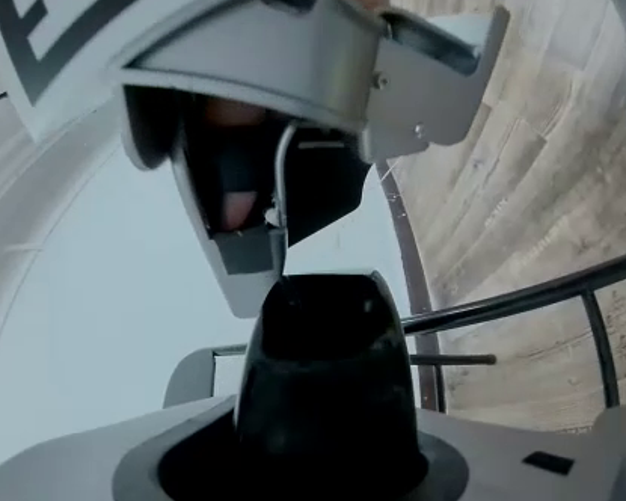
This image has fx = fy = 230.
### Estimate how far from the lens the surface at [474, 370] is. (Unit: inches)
18.2

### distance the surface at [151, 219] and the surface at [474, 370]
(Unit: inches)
55.9

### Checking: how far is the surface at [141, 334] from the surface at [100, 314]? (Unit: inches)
10.0

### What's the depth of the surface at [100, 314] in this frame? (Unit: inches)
26.3

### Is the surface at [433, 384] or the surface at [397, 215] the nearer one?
surface at [433, 384]

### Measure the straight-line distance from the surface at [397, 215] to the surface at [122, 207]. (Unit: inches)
57.5

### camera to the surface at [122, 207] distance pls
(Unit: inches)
42.1

